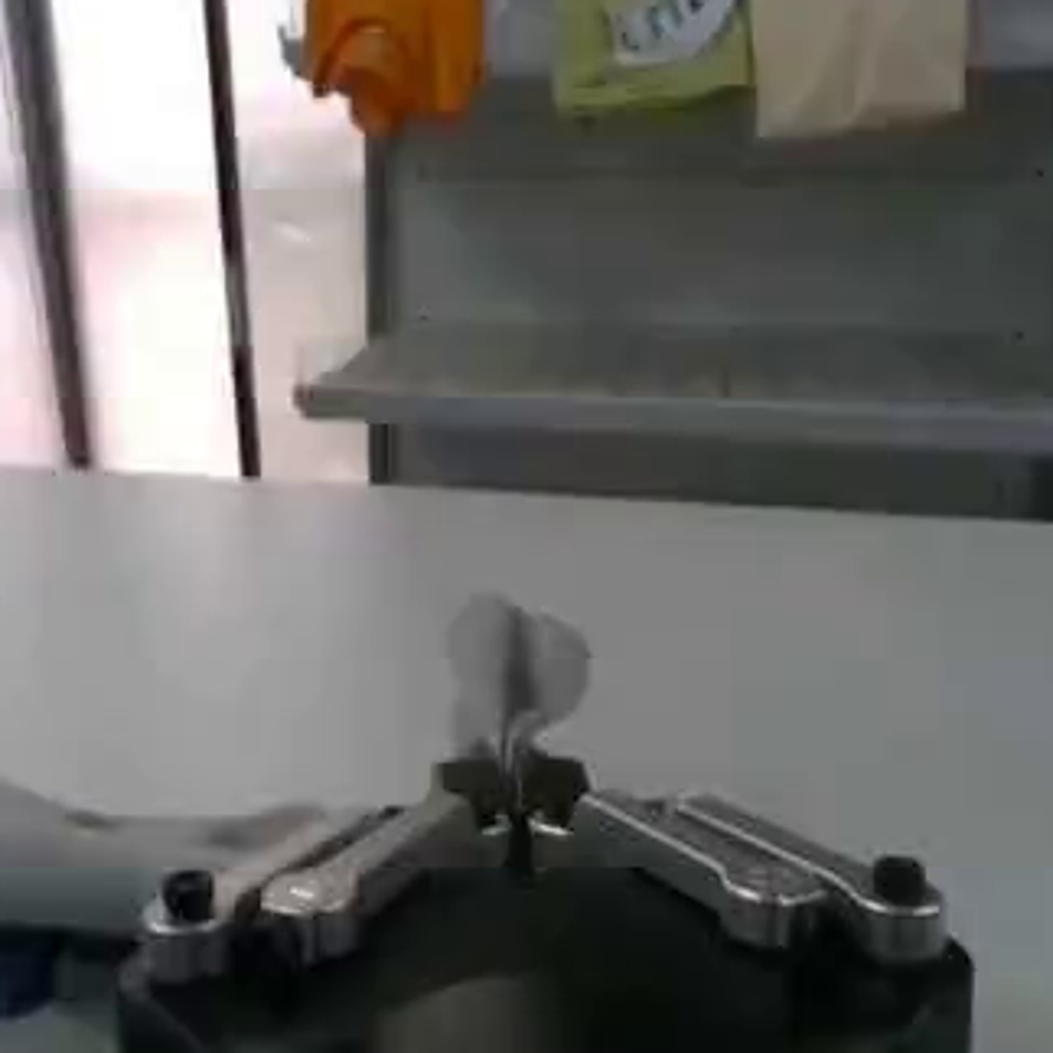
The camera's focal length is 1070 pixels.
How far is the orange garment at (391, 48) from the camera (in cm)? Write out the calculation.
Physical size: about 18.4 cm
Edge pixels: (304, 48), (480, 48)
Apparent size = 480 - 304 = 176 px
Distance from the camera = focal length * physical size / apparent size = 1070 * 18.4 / 176 = 111.9 cm
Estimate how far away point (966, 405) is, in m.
1.078
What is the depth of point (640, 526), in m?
0.574
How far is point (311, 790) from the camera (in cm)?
33.8
